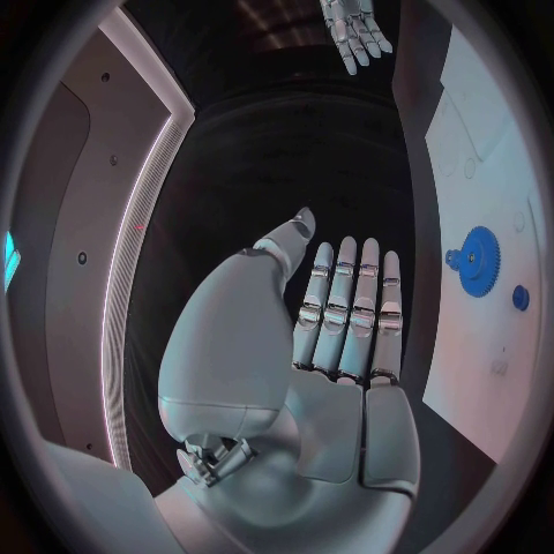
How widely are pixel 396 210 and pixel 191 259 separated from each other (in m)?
1.041

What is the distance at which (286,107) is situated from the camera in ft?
2.479

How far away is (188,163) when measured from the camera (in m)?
0.984

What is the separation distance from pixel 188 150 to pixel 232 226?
865mm

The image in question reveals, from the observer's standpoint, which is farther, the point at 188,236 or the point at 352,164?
the point at 188,236

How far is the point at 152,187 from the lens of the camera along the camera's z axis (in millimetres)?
1003

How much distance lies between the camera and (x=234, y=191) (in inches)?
30.71

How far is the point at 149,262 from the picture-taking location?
95.5 cm

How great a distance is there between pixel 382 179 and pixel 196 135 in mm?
1384

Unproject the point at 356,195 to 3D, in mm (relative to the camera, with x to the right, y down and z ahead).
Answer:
(320, -275, 578)

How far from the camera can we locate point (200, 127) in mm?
1025

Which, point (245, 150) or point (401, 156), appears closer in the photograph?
point (401, 156)

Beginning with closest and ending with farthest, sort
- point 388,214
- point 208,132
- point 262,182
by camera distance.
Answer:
point 388,214 → point 262,182 → point 208,132

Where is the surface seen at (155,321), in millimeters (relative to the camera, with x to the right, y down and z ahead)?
(-824, 231, 844)

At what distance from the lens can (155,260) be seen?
936 mm

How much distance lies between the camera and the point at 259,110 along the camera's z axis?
0.823 m

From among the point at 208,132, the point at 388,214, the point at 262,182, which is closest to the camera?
the point at 388,214

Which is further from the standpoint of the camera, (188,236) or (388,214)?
(188,236)

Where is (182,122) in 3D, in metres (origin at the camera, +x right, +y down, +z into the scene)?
(-0.907, -1.173, 1.045)

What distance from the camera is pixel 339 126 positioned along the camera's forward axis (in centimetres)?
64.1

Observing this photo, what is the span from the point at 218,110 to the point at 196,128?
0.240 meters

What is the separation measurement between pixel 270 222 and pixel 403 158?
0.696m

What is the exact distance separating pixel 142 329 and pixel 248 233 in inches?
39.25
